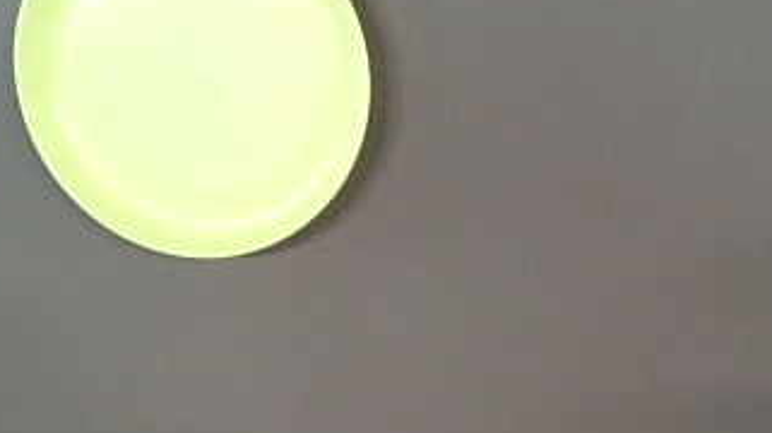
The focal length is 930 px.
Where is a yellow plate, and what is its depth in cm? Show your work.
Location: (188, 39)
Edge pixels: (15, 72), (369, 72)
Size in the image = 369 − 15 = 354 px
True size ≈ 18.5 cm
Distance = focal length × true size / size in the image = 930 × 18.5 / 354 = 48.6 cm
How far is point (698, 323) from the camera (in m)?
0.52
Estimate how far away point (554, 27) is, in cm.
48.0
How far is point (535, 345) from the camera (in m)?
0.53
